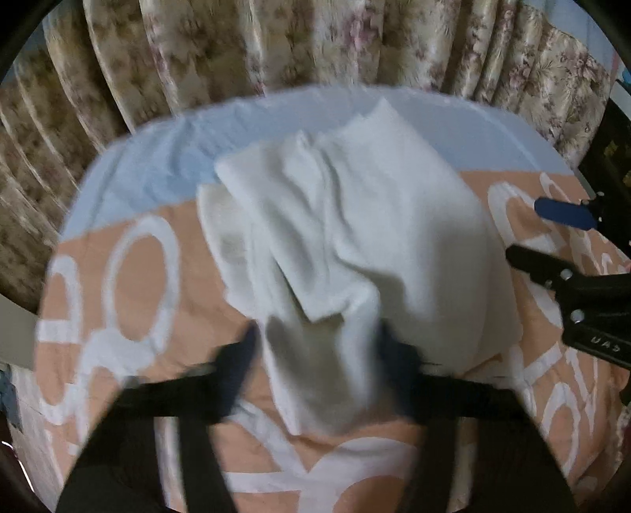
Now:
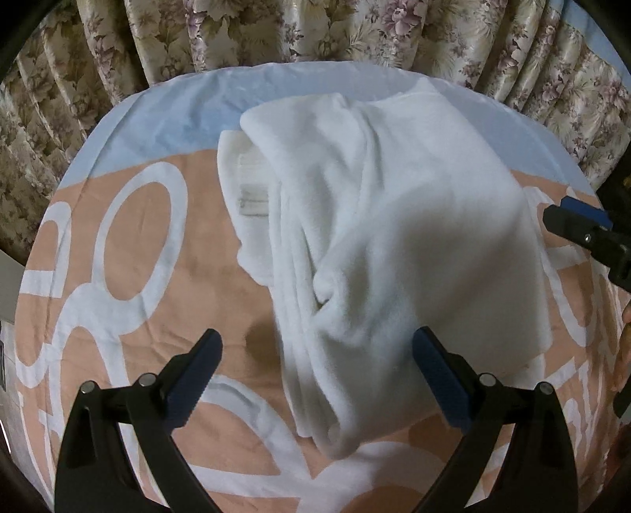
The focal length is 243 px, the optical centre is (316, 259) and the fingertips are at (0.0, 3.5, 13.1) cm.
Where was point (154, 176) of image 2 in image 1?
[146, 228]
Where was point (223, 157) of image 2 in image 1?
[203, 209]
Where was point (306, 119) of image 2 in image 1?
[272, 166]
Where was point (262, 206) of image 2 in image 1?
[241, 251]
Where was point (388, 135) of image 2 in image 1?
[346, 167]
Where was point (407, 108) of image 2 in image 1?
[365, 134]
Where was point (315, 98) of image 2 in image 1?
[280, 141]
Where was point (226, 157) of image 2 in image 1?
[205, 208]
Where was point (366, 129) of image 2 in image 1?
[325, 168]
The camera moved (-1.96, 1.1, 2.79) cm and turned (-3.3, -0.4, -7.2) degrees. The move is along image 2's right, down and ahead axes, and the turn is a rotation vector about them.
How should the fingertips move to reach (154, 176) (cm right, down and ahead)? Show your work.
Same point in image 1: (146, 228)
Lens distortion: too large to triangulate
Estimated depth ~ 18.0 cm
Right of the camera ~ -15.0 cm
Down from the camera ~ -7.7 cm
Offset = (right, down, depth) - fingertips = (-15.0, -7.7, 18.0) - (0.0, 3.5, 13.1) = (-15.0, -11.2, 4.9) cm
Between the fingers? no
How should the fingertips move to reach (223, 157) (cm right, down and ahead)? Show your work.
Same point in image 1: (203, 209)
Lens distortion: too large to triangulate
Estimated depth ~ 16.8 cm
Right of the camera ~ -7.2 cm
Down from the camera ~ -7.9 cm
Offset = (right, down, depth) - fingertips = (-7.2, -7.9, 16.8) - (0.0, 3.5, 13.1) = (-7.2, -11.4, 3.7) cm
Between the fingers? no
